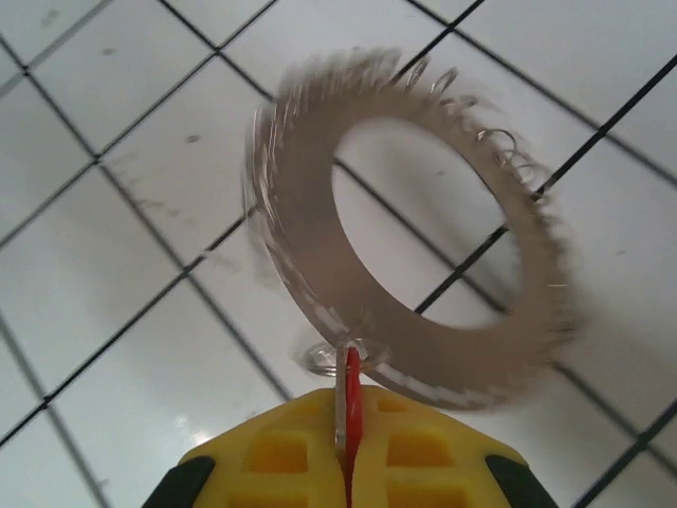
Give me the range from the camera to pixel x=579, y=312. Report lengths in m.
The depth is 0.184 m.
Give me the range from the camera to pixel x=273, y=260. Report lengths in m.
The depth is 0.212 m.
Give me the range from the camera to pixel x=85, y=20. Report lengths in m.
The depth is 0.286 m.
